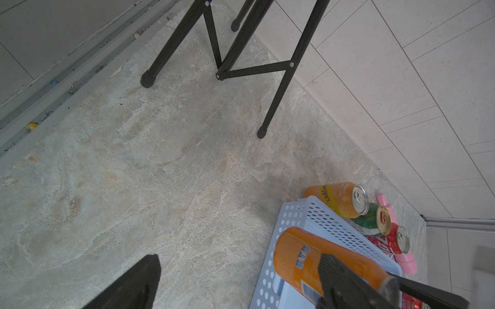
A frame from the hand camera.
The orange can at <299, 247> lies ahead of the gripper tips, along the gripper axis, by seven centimetres.
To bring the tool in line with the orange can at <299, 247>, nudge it right.
